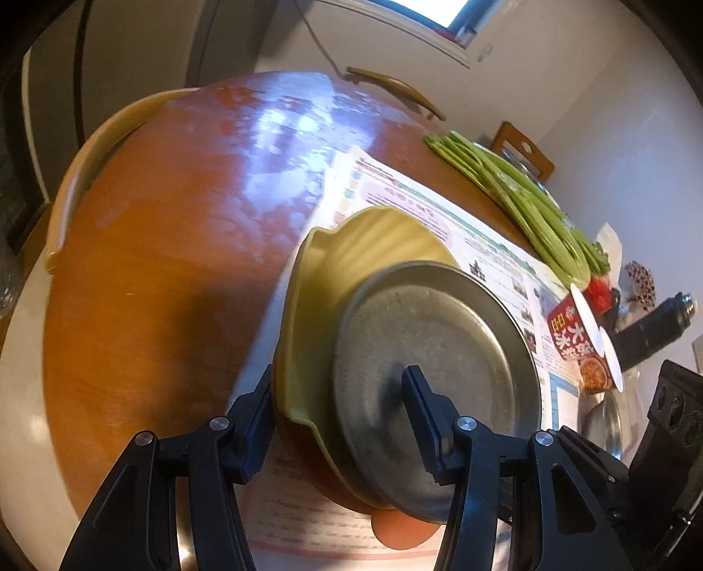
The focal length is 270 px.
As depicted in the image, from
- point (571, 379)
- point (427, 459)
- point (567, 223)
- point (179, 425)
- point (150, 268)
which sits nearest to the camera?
point (427, 459)

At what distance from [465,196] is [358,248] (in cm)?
31.5

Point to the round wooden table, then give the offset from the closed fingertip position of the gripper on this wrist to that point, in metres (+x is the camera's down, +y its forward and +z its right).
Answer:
[166, 245], offset (-0.068, 0.006, -0.109)

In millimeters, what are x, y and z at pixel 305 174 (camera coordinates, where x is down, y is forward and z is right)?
(-113, 222, -37)

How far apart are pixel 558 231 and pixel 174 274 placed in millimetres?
552

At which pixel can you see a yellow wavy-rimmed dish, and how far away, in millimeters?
[348,254], 123 millimeters

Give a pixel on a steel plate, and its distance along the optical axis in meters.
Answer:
(429, 352), 0.135 meters

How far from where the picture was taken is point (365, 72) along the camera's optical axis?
88.9cm

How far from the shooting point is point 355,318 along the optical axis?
12.1 centimetres

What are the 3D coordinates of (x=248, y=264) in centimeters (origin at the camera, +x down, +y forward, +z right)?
(-2.2, 15.4, -5.9)

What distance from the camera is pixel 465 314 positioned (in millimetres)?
154

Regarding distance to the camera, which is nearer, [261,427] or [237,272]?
[261,427]

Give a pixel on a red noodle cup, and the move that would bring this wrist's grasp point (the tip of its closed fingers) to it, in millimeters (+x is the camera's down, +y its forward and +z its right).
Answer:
[576, 333], offset (4, 103, 270)

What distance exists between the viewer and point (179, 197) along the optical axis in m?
0.16

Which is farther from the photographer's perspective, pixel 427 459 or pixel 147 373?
pixel 147 373

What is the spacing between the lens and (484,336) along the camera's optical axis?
153 mm

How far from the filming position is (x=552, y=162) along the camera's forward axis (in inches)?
39.43

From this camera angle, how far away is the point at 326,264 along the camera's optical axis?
4.49 inches

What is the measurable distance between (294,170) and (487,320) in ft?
0.65

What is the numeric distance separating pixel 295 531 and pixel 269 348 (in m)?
0.10

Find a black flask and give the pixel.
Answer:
[655,325]

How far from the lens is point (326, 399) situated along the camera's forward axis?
9.2 cm

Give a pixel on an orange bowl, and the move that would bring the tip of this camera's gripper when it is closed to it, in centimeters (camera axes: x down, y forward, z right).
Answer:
[400,532], offset (8.9, -2.7, 2.9)
